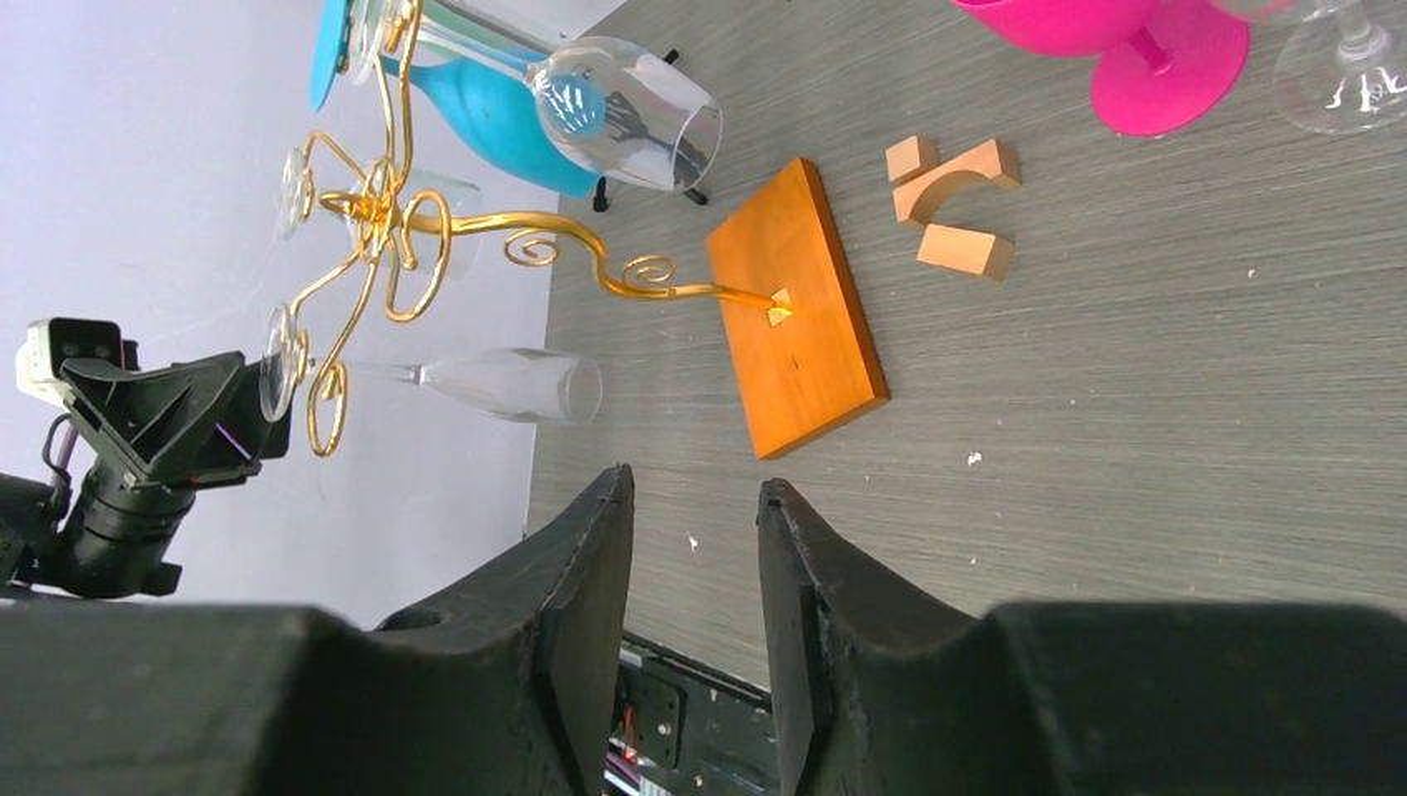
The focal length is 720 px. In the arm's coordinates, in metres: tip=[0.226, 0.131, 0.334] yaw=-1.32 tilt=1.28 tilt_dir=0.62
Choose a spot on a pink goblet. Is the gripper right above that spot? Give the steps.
Pink goblet: pixel (1170, 45)
Going straight down, the gripper lands at: (1202, 529)
Gap right in the image: about 0.022 m, after correcting for the viewing angle (in raw pixels, the point is left of the landing spot)
Gap up in the image: about 0.256 m
Image right, in the arm's axes = (cos(yaw), sin(yaw)) = (cos(-1.32), sin(-1.32)) = (0.248, -0.969)
Image up, in the arm's axes = (-sin(yaw), cos(yaw)) = (0.969, 0.248)
Move = gap right * image right + gap up * image up = 0.022 * (0.248, -0.969) + 0.256 * (0.969, 0.248) = (0.254, 0.042) m
Goal = tip + move = (0.226, 0.131) + (0.254, 0.042) = (0.480, 0.173) m
Length of the move = sqrt(0.254^2 + 0.042^2) = 0.257 m
Lined up (within 0.02 m)? 0.257 >= 0.02, so no
